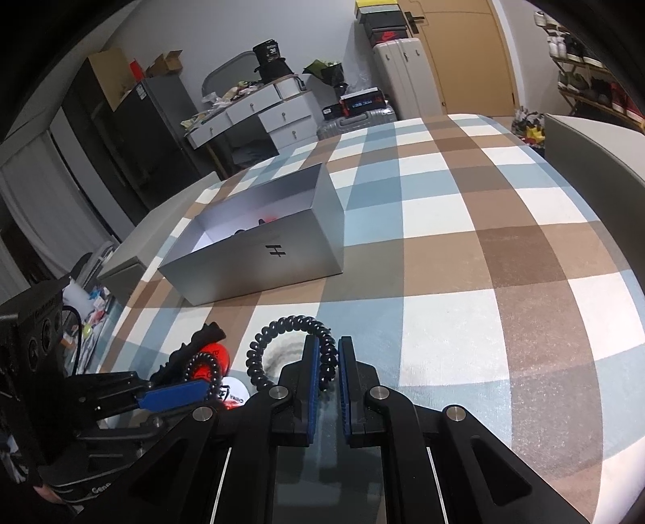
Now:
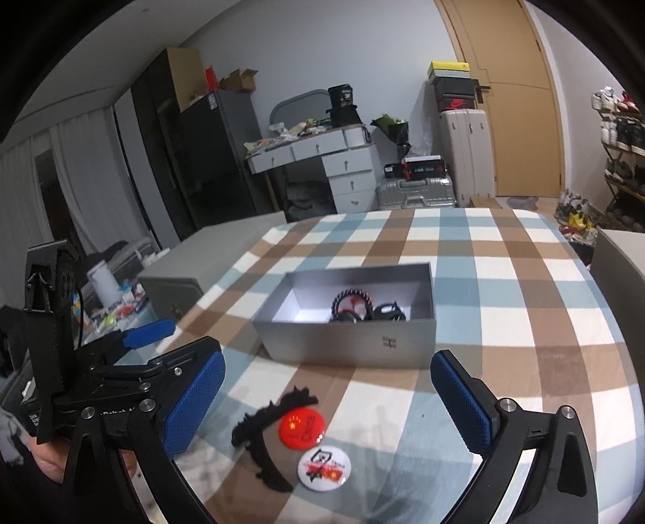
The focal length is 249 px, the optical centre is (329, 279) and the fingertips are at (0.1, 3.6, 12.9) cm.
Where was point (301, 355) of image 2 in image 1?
[211, 292]
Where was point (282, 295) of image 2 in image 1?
[195, 238]
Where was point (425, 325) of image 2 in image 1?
[298, 217]
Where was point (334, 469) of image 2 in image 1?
[233, 405]
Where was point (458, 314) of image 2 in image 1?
[376, 213]
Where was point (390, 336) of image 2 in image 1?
[273, 242]
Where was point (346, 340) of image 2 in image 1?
[239, 260]
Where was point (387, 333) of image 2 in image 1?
[269, 240]
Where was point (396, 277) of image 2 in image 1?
[295, 188]
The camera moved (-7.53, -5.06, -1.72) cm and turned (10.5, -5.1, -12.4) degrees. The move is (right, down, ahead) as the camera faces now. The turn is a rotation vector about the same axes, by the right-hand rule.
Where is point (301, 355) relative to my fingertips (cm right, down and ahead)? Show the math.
Match in image 1: (211, 292)
Lens distortion: too large to triangulate
Depth: about 25.7 cm
Right of the camera: about -2.9 cm
Down from the camera: about 8.1 cm
From the fingertips = (right, down, depth) - fingertips = (-2.9, 8.1, 25.7) - (0.1, 3.6, 12.9) = (-3.0, 4.5, 12.8) cm
Would the fingertips close on that exact spot? no
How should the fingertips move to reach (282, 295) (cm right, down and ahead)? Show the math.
Match in image 1: (195, 238)
Lens distortion: too large to triangulate
Depth: about 31.0 cm
Right of the camera = (x - centre x) * depth / focal length = (282 - 329) * 31.0 / 249 = -5.9 cm
Down from the camera = (y - centre y) * depth / focal length = (295 - 279) * 31.0 / 249 = 2.0 cm
From the fingertips = (right, down, depth) - fingertips = (-5.9, 2.0, 31.0) - (0.1, 3.6, 12.9) = (-6.0, -1.6, 18.1) cm
Would the fingertips close on that exact spot? no
